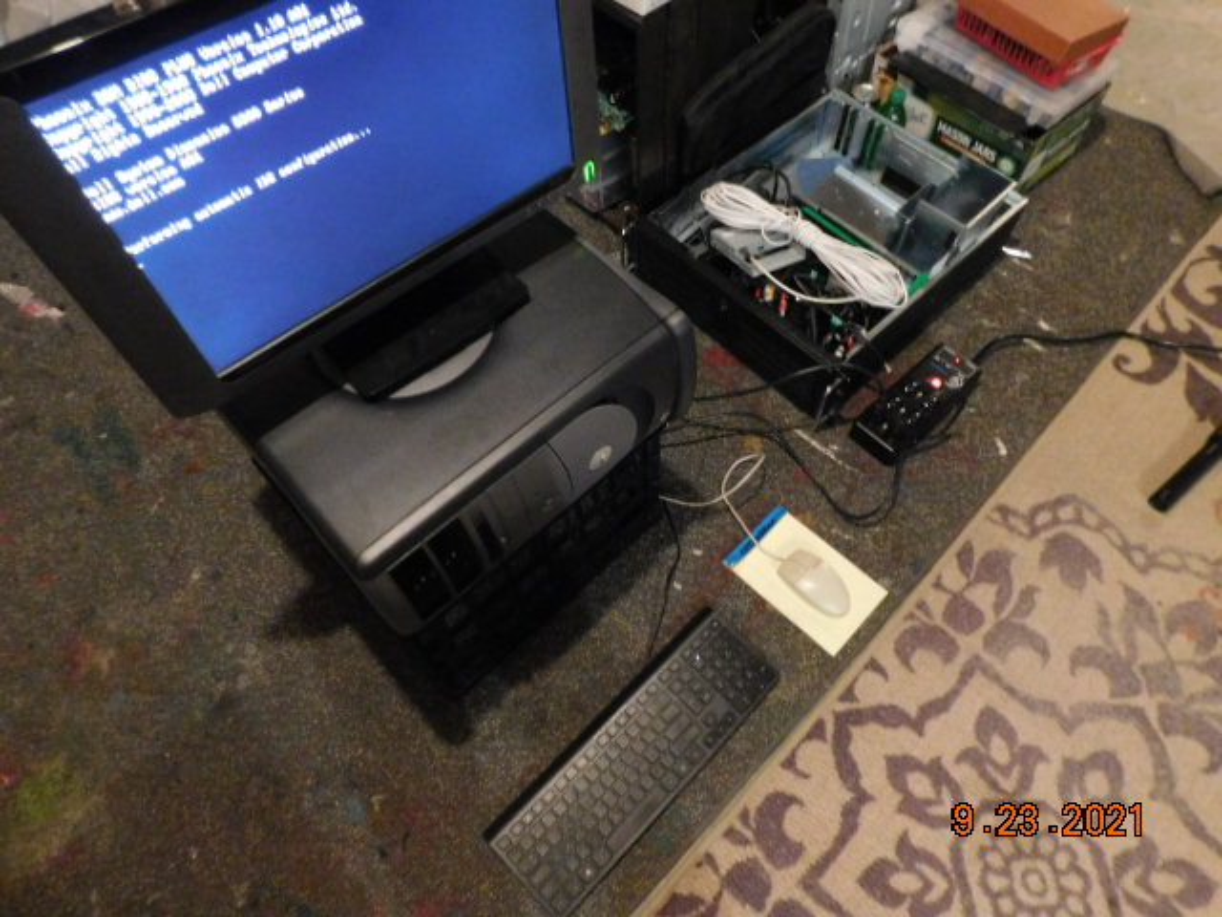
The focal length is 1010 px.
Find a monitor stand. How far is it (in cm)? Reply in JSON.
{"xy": [426, 331], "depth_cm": 100.7}
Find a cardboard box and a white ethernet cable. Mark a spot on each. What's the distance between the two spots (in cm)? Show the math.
Cardboard box: pixel (990, 125), depth ~ 156.2 cm
White ethernet cable: pixel (808, 235), depth ~ 140.3 cm
Offset across the image ~ 37.5 cm
Depth offset = 156.2 - 140.3 = 15.9 cm
Total distance = sqrt(offset across the image**2 + depth offset**2) = sqrt(37.5**2 + 15.9**2) = 40.7 cm
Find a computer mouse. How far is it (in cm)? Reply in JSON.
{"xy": [816, 581], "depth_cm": 128.5}
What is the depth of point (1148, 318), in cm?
157.4
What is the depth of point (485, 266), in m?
1.055
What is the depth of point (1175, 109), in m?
1.753
